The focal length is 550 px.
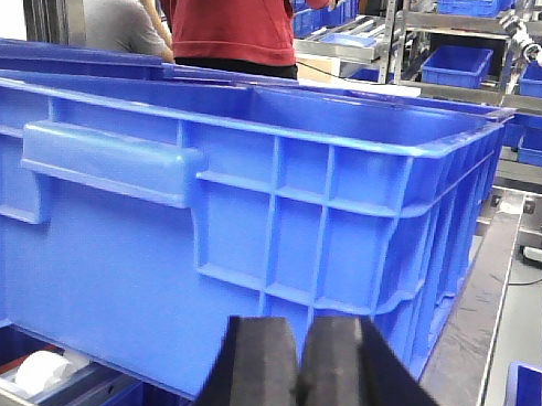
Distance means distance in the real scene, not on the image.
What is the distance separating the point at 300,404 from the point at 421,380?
27.7 centimetres

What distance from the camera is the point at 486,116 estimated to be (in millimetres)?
618

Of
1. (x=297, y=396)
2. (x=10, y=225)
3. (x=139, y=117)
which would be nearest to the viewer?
(x=297, y=396)

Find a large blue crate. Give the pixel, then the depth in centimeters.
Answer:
(223, 205), 27.0 centimeters

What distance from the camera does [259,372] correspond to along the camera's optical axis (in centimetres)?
9.2

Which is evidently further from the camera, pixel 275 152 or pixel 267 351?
pixel 275 152

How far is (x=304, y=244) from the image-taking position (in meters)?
0.256

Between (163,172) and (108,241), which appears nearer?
(163,172)

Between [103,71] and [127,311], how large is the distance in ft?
1.470

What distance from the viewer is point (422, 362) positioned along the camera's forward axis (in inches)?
14.04

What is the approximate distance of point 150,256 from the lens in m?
0.301

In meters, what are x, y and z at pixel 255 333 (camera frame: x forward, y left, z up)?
(0.103, 0.003, -0.024)

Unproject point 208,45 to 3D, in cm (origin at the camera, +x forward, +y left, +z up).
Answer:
(150.5, 16.8, 42.3)

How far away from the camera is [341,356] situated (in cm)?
9.6

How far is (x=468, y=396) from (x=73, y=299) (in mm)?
243

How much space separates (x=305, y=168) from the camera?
0.803 ft

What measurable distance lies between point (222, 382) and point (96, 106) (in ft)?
0.753

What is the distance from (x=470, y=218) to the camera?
512 mm
